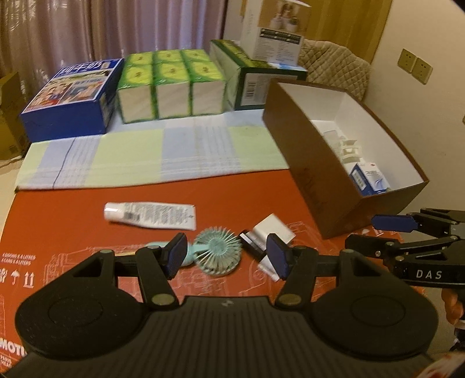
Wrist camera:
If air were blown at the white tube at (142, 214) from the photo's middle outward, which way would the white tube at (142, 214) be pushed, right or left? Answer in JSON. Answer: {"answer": "left"}
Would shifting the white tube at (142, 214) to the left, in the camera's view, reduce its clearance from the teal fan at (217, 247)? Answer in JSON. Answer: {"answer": "no"}
